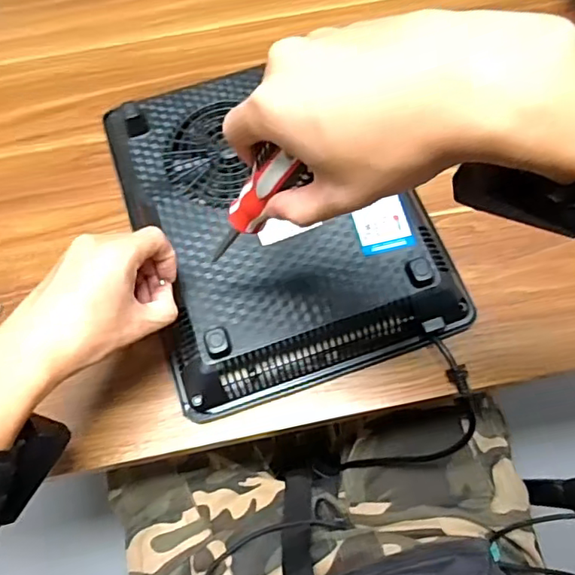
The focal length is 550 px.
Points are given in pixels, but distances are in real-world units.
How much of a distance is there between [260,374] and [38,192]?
308mm

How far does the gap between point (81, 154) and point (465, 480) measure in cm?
55.0

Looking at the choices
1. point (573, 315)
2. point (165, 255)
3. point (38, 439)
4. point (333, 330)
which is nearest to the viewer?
point (38, 439)

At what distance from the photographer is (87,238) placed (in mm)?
377

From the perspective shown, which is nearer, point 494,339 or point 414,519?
point 494,339

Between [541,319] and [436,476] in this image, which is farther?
[436,476]

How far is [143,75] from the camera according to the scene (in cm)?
63.8

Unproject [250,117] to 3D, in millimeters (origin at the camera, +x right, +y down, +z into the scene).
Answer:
(-16, -75, 240)

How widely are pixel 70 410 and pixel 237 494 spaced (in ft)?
0.79

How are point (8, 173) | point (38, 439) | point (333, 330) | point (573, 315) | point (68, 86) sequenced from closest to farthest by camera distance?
point (38, 439), point (333, 330), point (573, 315), point (8, 173), point (68, 86)

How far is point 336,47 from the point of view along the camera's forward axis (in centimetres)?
22.0

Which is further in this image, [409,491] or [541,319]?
[409,491]

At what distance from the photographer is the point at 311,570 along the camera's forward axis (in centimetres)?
54.4

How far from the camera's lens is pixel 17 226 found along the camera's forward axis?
55.0cm

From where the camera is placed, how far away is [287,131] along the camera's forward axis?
23.1cm

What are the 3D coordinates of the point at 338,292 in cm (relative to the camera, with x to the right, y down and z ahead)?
(4.3, 0.4, 46.4)

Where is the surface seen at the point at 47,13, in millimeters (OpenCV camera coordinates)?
(-287, -327, 653)

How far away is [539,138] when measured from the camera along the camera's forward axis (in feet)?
0.65

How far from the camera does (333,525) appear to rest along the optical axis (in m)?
0.63

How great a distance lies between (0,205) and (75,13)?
0.27 meters

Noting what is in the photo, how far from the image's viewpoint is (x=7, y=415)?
0.33 m

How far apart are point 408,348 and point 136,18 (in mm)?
512

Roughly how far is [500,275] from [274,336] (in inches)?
9.28
